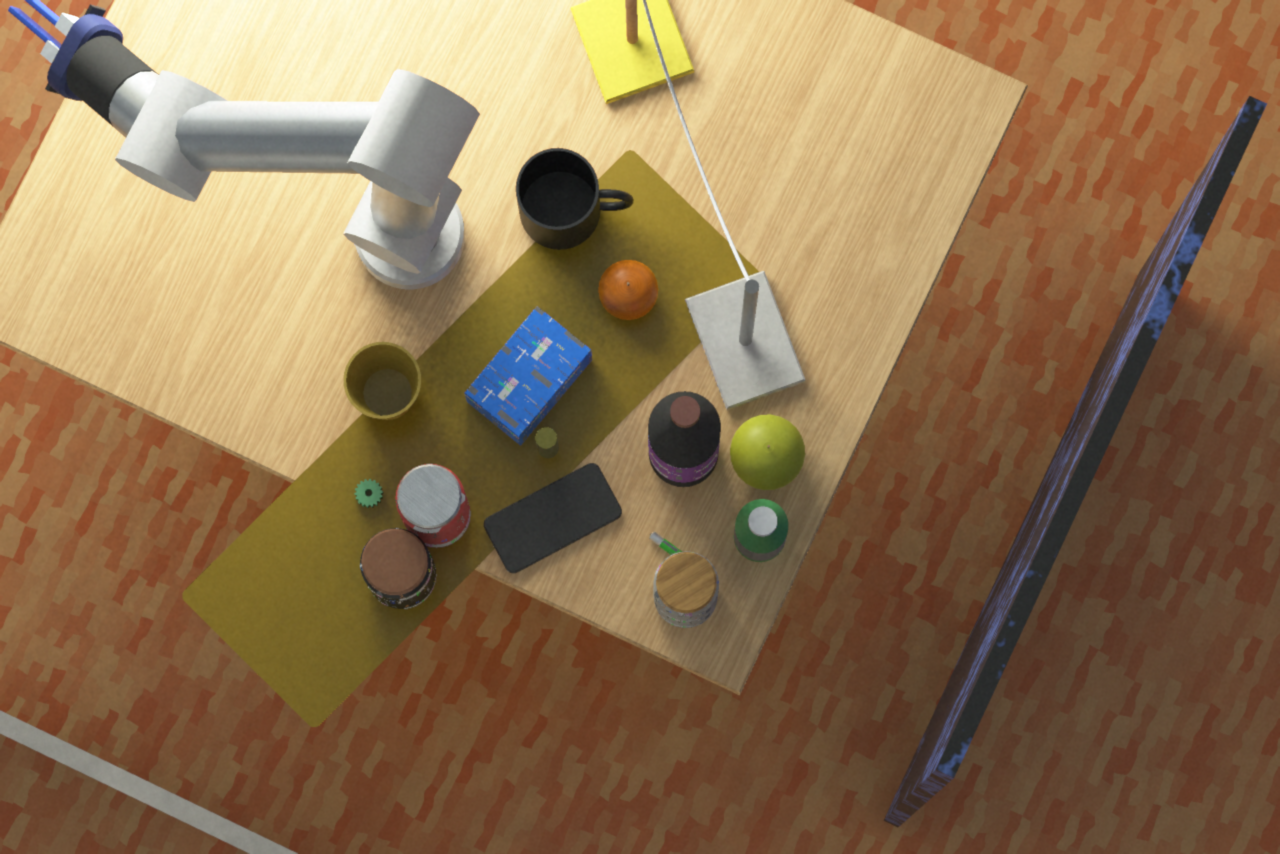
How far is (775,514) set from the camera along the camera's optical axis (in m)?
4.322

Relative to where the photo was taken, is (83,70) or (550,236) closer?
(83,70)

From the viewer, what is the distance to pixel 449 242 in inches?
175.91

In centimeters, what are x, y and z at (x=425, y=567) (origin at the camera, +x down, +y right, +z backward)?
(14.7, -22.4, -432.1)

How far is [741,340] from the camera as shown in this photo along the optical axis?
4.445 m

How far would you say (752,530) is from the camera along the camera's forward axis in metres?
4.319

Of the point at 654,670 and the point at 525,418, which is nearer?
the point at 525,418

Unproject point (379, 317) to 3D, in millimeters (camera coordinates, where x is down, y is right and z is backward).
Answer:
(-119, -283, -4492)

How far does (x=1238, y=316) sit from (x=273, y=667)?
4.649 feet

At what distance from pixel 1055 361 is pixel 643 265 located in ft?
2.900

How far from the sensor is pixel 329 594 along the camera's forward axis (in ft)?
14.590

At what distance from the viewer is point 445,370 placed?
4482mm

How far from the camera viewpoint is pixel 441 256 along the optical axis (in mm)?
4466

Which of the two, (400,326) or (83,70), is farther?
(400,326)

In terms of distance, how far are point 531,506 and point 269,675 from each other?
33.5 centimetres

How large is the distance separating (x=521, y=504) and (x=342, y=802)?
0.780m

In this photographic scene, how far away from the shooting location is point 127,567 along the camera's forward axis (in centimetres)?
513.4
